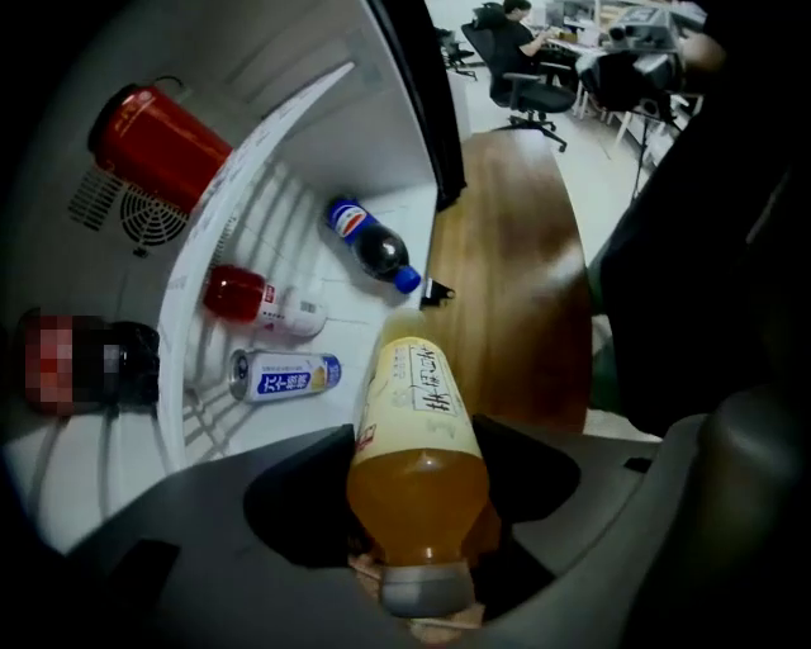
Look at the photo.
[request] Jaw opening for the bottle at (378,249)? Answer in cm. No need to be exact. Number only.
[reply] 5
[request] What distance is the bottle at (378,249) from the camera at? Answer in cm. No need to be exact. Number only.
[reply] 21
